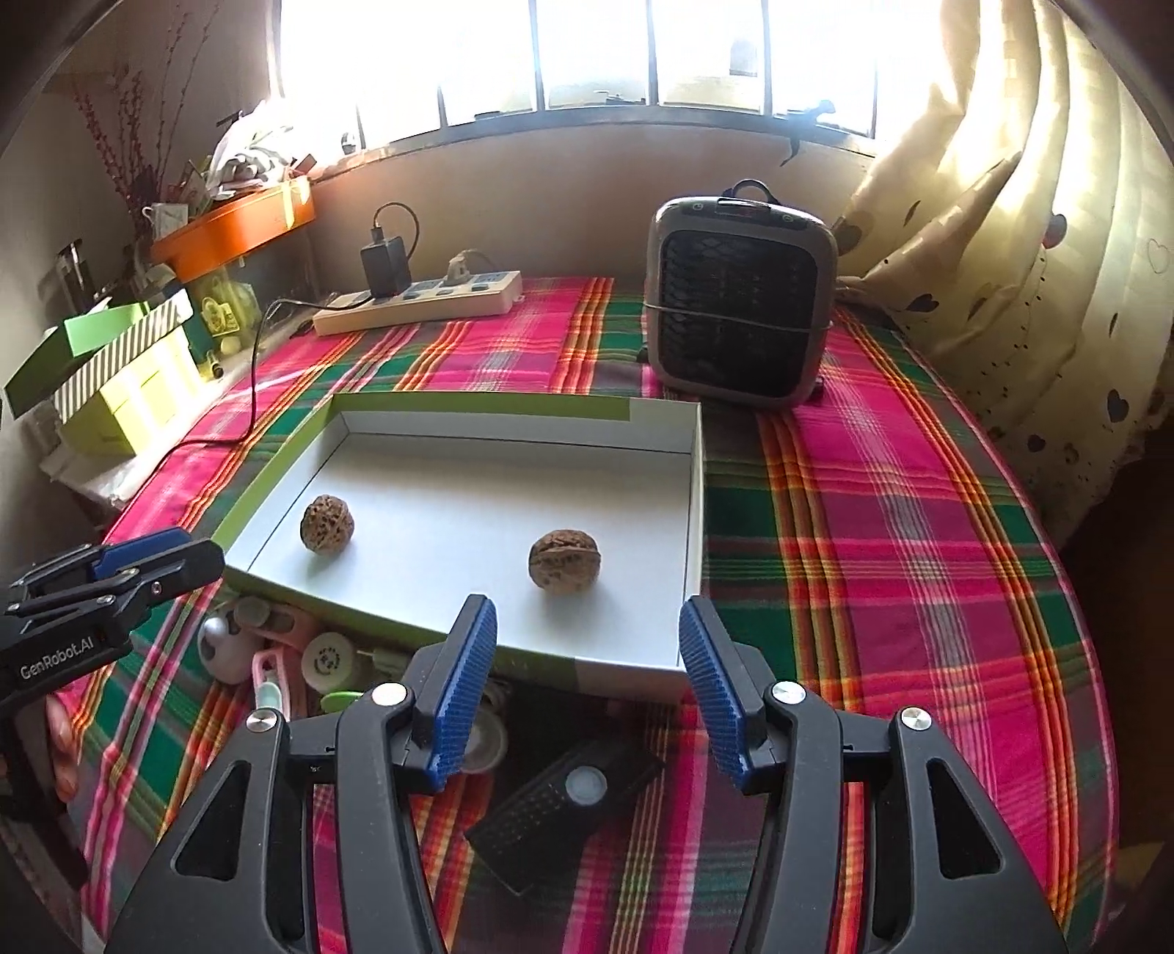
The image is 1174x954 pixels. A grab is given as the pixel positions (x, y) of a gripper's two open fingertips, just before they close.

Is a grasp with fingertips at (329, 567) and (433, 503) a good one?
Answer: No

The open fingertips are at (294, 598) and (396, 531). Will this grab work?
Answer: No

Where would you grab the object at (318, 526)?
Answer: [[314, 577], [354, 501]]

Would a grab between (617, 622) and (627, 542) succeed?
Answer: No

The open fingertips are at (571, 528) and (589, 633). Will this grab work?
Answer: Yes

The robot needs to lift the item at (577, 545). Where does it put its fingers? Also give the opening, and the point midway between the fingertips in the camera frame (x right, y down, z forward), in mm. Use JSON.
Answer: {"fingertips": [[505, 582], [629, 571]], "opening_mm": 54, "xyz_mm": [-7, 37, 192]}

